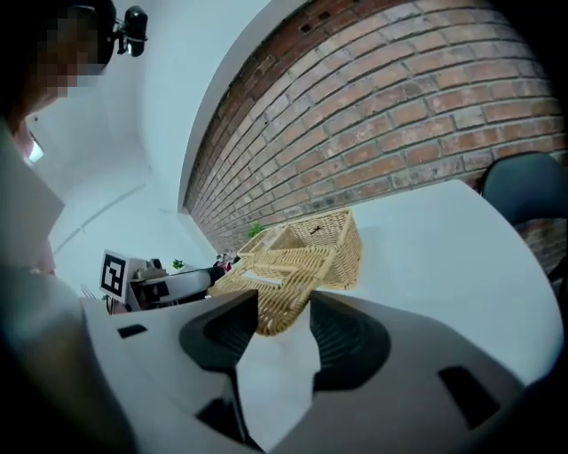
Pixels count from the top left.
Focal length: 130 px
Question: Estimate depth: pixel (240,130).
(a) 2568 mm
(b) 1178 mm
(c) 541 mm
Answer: (c) 541 mm

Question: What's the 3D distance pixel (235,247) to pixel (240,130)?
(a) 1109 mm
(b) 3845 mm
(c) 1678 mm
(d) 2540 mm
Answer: (a) 1109 mm

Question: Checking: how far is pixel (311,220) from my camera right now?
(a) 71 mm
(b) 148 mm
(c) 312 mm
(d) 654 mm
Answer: (c) 312 mm

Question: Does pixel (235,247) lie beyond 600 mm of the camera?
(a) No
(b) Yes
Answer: (b) Yes

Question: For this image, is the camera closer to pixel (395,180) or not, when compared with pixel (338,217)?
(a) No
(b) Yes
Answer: (a) No

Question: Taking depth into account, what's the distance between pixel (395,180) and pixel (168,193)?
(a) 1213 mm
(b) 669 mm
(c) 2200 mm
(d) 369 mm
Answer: (c) 2200 mm

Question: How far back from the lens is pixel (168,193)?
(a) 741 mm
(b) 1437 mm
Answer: (b) 1437 mm

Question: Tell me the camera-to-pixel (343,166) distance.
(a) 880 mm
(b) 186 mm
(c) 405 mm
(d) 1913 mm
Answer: (c) 405 mm

